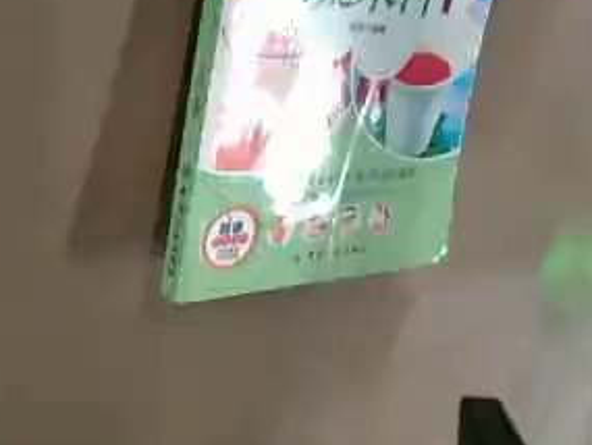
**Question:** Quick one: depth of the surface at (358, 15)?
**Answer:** 357 millimeters

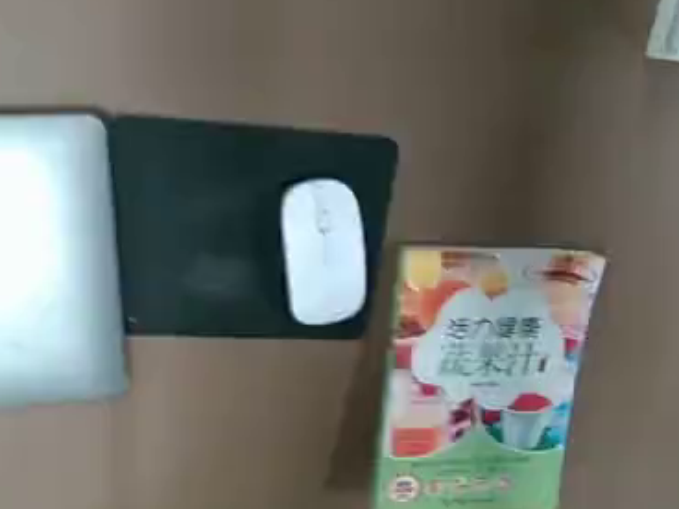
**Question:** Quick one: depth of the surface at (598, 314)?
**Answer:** 639 millimeters

